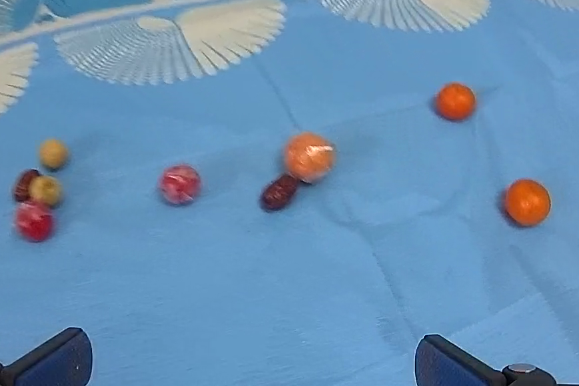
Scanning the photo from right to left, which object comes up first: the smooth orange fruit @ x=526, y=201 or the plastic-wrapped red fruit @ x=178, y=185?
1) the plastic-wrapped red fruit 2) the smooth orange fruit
2
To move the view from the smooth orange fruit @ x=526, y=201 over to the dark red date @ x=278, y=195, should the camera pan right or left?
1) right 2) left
2
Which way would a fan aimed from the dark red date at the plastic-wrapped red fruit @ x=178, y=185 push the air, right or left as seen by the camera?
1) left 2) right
1
